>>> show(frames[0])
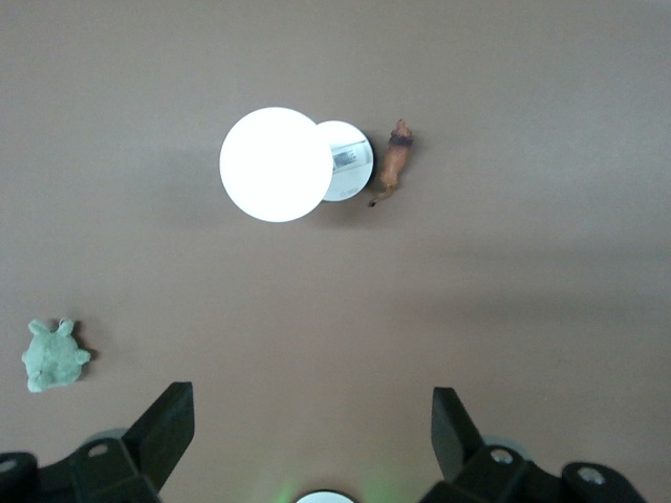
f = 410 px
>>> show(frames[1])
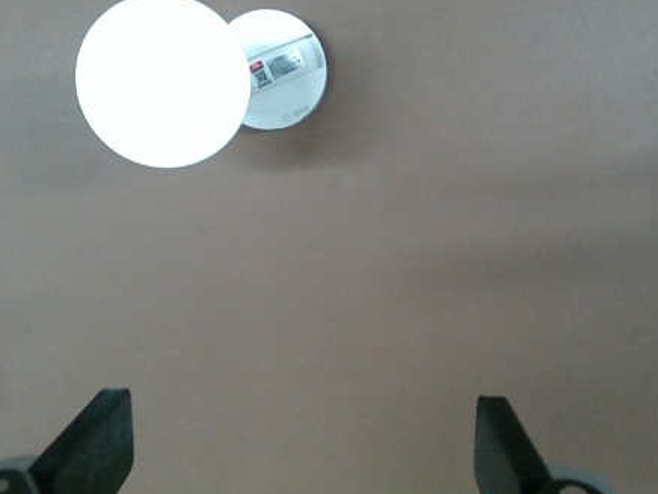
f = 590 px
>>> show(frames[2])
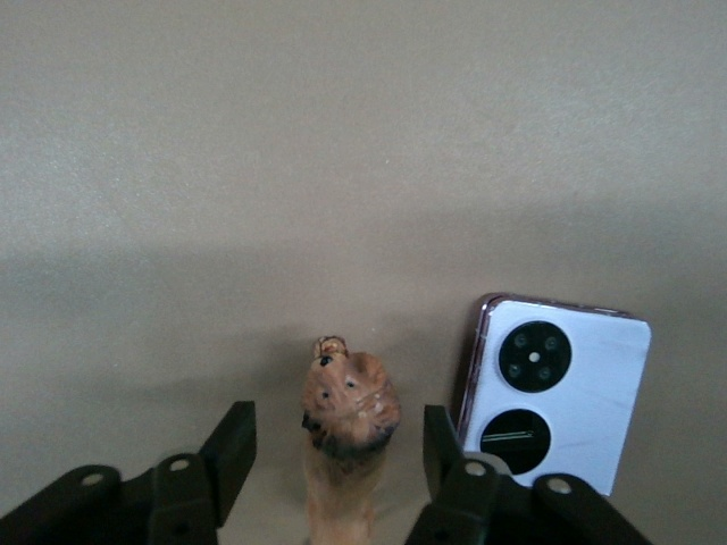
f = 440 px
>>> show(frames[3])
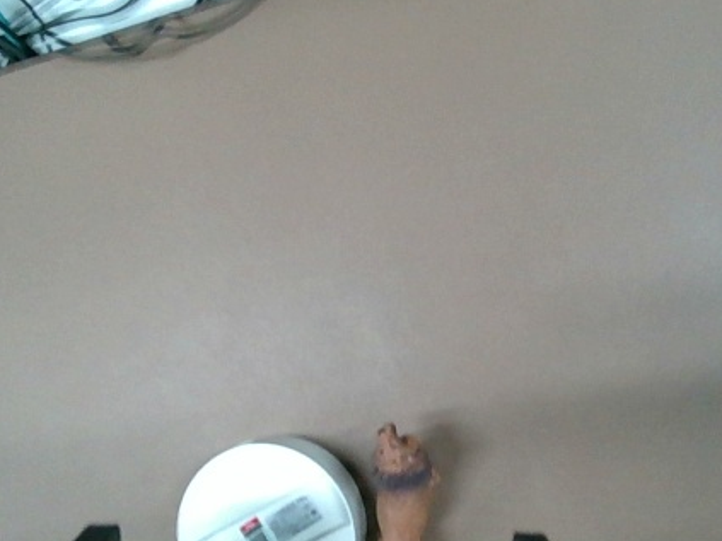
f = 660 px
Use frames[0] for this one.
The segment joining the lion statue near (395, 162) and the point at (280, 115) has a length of 22 centimeters.
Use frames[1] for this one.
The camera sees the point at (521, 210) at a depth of 63 centimeters.
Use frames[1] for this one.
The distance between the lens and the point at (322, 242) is 64 centimeters.
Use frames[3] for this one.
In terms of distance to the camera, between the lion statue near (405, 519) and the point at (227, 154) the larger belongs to the point at (227, 154).
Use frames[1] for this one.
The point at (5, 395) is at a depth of 69 centimeters.
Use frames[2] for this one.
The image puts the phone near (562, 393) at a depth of 18 centimeters.
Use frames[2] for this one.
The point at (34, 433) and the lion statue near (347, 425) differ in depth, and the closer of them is the lion statue near (347, 425).
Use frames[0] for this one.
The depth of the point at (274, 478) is 73 centimeters.
